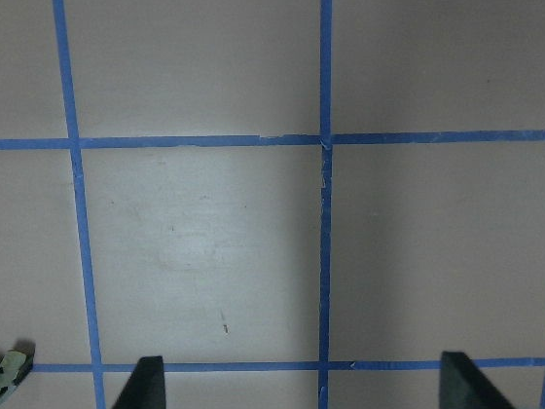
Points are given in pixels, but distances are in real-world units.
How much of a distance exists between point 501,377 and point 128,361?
0.399 m

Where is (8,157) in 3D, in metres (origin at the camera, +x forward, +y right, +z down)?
(0.430, -0.255, -0.046)

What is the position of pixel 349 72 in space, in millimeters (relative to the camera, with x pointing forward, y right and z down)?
(417, 71, -122)

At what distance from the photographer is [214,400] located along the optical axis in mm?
492

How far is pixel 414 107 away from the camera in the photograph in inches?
16.71

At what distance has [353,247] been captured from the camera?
1.492ft

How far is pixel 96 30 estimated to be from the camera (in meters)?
0.405

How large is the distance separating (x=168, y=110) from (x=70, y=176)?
11.7cm

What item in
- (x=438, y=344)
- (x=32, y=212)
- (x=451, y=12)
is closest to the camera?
(x=451, y=12)

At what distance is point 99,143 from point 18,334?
0.738ft

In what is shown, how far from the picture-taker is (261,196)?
44.2 cm

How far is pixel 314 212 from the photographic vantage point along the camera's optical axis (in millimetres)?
446

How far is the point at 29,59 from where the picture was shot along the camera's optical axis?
0.410 m

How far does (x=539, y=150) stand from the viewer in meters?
0.434

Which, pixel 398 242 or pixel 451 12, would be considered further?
pixel 398 242

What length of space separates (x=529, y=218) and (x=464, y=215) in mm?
65

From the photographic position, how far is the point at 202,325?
47.2 centimetres

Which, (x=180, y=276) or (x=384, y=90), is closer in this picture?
(x=384, y=90)

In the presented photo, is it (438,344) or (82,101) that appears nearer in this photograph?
(82,101)

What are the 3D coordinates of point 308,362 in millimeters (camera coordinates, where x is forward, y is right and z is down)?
(483, 39, 168)

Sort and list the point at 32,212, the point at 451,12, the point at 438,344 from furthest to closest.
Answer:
the point at 438,344
the point at 32,212
the point at 451,12

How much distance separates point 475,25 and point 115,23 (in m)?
0.325

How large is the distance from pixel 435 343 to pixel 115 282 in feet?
1.113
